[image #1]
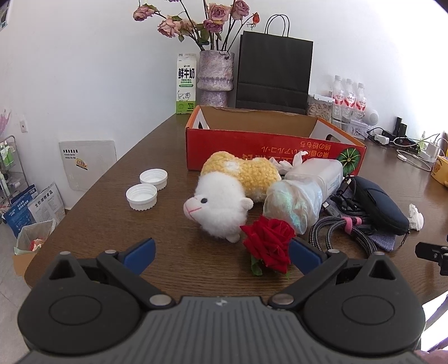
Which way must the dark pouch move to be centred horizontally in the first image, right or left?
Left.
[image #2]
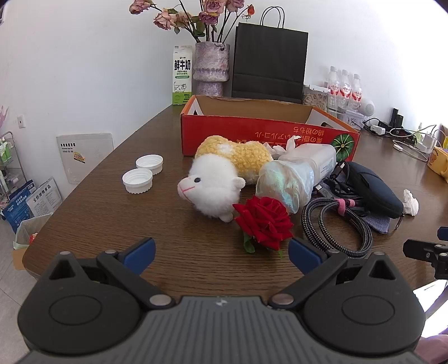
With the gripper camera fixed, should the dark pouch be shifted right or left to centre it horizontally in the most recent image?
Left.
